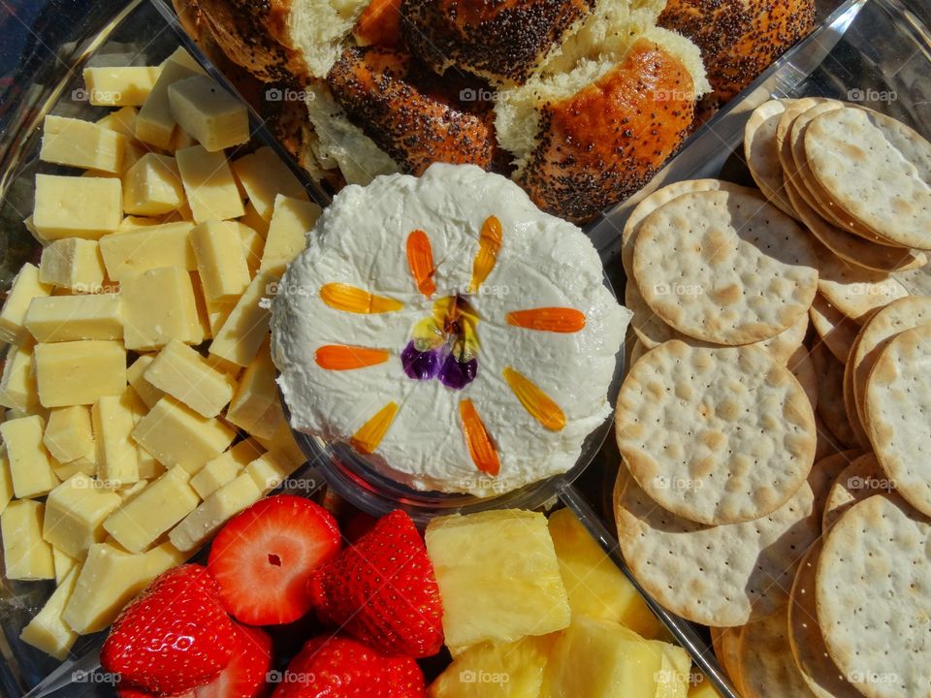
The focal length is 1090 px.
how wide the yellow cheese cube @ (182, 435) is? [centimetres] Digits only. 2.0
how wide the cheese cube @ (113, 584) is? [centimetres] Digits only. 2.2
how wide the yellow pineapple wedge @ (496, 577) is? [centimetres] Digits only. 4.2
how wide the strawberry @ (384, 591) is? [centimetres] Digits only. 3.9
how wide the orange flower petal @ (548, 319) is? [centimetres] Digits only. 0.7
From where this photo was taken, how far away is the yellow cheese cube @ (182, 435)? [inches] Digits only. 14.6
